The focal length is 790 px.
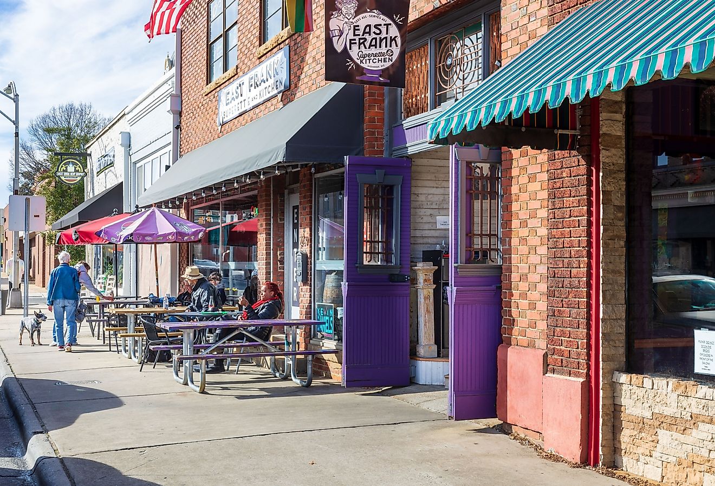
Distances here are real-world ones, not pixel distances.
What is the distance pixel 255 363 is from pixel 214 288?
1.39 metres

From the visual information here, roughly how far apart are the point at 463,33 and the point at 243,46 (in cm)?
647

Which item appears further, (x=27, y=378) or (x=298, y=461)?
(x=27, y=378)

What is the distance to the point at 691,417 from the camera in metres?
5.38

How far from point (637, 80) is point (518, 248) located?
295cm

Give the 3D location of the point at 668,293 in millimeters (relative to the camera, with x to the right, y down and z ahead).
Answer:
(2321, 378, 5902)

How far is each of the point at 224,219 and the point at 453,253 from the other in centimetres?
868

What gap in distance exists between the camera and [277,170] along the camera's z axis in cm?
1087

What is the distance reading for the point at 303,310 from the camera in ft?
38.0

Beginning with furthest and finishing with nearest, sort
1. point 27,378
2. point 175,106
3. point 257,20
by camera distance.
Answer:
point 175,106, point 257,20, point 27,378

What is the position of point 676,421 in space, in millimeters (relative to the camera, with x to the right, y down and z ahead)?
(2218, 1246, 5496)

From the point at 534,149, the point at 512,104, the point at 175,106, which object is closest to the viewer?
the point at 512,104

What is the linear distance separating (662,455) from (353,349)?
15.0 feet

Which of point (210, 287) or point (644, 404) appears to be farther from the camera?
point (210, 287)

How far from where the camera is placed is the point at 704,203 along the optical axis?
18.5ft

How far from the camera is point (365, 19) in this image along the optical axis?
29.1 ft

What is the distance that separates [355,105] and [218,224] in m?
6.42

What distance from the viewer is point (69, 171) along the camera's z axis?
109ft

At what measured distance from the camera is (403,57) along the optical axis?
903 cm

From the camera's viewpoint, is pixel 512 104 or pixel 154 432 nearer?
pixel 512 104

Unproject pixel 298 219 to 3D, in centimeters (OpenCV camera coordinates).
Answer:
(-92, -37, 1228)

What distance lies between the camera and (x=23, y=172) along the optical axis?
58031 mm

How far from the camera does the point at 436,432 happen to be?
23.8 ft
